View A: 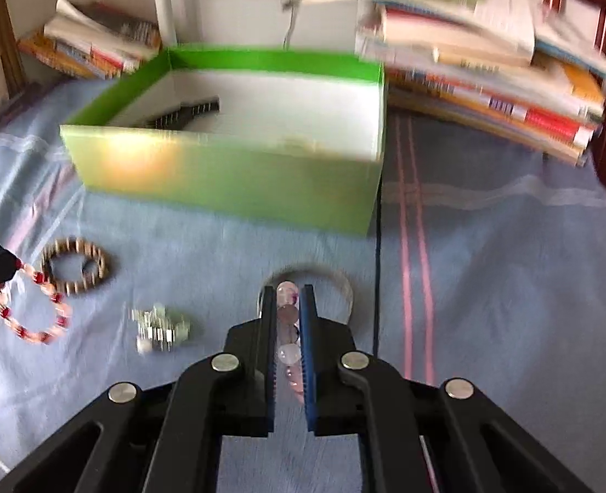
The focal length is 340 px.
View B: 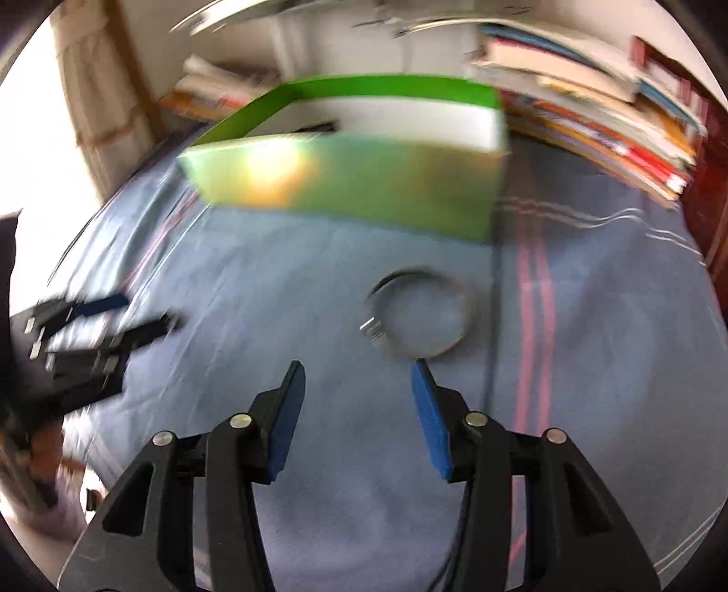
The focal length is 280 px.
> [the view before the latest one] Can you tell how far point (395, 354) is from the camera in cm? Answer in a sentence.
I'd say 19.4 cm.
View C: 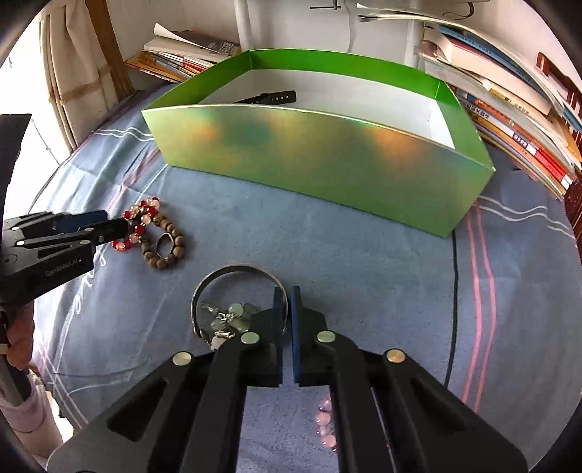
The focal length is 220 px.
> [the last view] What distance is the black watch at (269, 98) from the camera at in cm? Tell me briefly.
24.3 cm, roughly.
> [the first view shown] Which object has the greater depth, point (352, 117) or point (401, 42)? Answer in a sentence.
Point (352, 117) sits farther back.
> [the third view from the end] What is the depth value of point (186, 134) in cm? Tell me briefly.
33.9 cm from the camera.
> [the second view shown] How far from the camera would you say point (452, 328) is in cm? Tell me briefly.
15.3 cm or so.
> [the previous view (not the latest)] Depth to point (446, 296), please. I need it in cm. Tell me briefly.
Approximately 16.5 cm.
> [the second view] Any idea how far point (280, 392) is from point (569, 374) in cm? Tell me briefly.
About 15.2 cm apart.
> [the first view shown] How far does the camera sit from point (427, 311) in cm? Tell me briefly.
Around 21.1 cm.
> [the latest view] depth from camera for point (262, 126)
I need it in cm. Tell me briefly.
12.8 cm from the camera.
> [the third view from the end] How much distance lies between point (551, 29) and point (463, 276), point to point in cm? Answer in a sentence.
That's roughly 29.1 cm.
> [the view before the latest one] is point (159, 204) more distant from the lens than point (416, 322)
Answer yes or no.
yes
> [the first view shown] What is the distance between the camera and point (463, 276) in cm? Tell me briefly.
22.2 cm, roughly.
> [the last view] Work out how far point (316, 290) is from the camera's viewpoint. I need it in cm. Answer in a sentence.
Its depth is about 13.1 cm.
